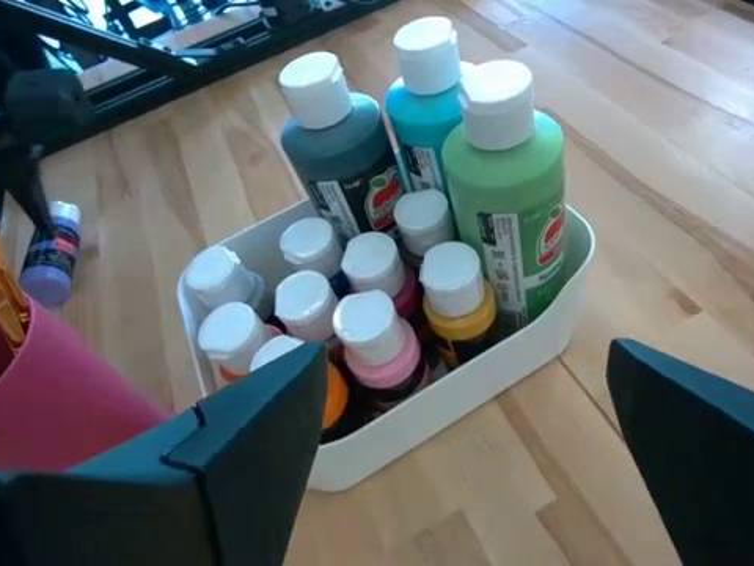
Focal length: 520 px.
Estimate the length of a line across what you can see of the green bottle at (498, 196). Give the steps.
Actual span ≈ 4.6 cm
Opposite edges: (452, 197), (563, 195)
Span in pixels = √((563 − 452)² + (197 − 195)²) = 111 px
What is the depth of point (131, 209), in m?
0.468
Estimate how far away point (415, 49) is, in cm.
21.2
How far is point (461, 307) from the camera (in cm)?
22.5
